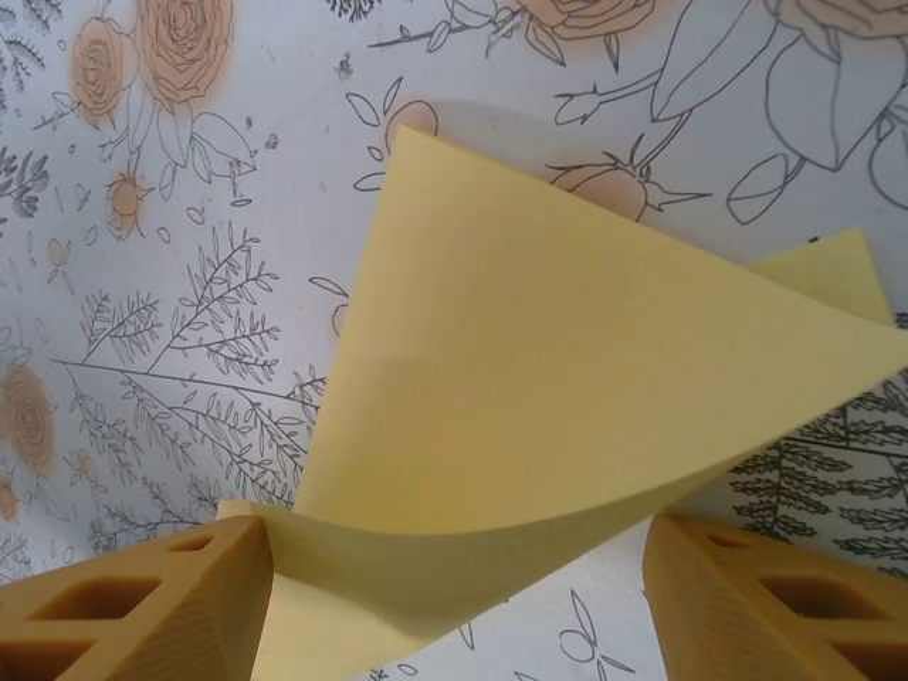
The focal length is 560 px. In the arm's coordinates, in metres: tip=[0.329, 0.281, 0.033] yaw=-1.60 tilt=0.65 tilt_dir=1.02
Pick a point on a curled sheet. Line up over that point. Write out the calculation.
Curled sheet: pixel (554, 368)
Where the gripper would land: (474, 531)
Gap right in the image ~ 0.011 m
Gap up in the image ~ 0.028 m
Image right, in the arm's axes = (cos(yaw), sin(yaw)) = (cos(-1.60), sin(-1.60)) = (-0.029, -1.000)
Image up, in the arm's axes = (-sin(yaw), cos(yaw)) = (1.000, -0.029)
Move = gap right * image right + gap up * image up = 0.011 * (-0.029, -1.000) + 0.028 * (1.000, -0.029) = (0.028, -0.012) m
New position = tip + move = (0.329, 0.281) + (0.028, -0.012) = (0.357, 0.269) m
Distance to move = sqrt(0.028**2 + (-0.012)**2) = 0.030 m
Lined up to begin with (within 0.02 m)? 0.030 >= 0.02, so no
